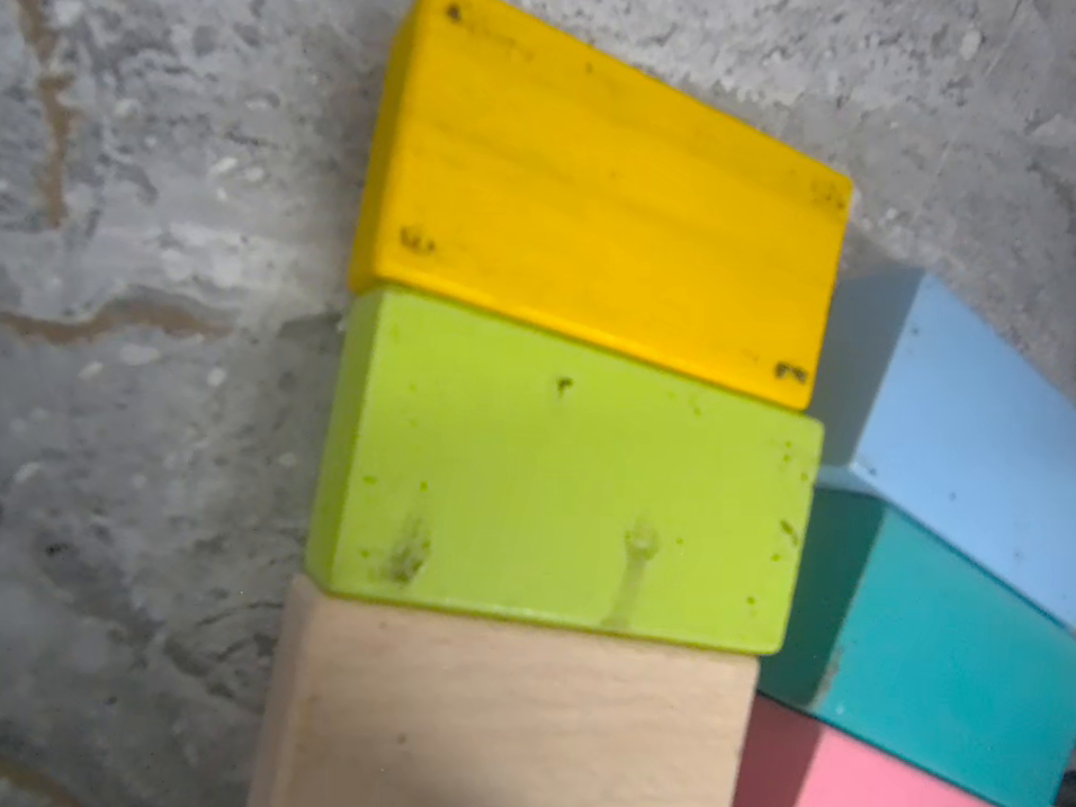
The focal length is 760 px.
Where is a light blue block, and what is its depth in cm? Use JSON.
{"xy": [960, 438], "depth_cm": 10.9}
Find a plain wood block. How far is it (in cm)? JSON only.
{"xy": [473, 752], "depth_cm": 8.0}
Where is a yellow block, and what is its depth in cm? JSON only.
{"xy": [570, 198], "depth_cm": 7.7}
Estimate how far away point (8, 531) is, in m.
0.08
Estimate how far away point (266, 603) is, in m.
0.09
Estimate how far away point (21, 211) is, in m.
0.07
